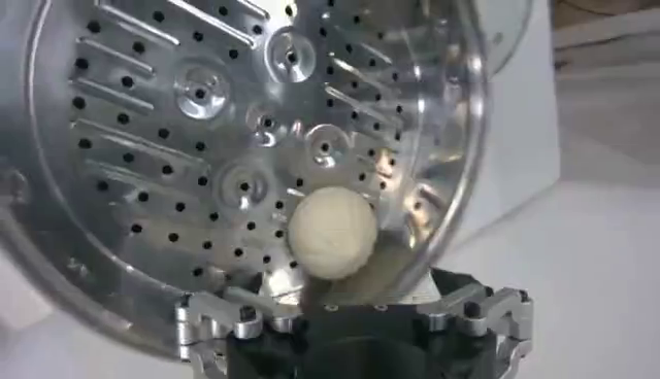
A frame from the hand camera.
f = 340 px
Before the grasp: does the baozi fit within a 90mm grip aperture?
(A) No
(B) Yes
B
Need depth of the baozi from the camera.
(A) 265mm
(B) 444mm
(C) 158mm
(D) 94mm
A
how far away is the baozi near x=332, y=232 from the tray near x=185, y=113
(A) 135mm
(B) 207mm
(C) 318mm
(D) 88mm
A
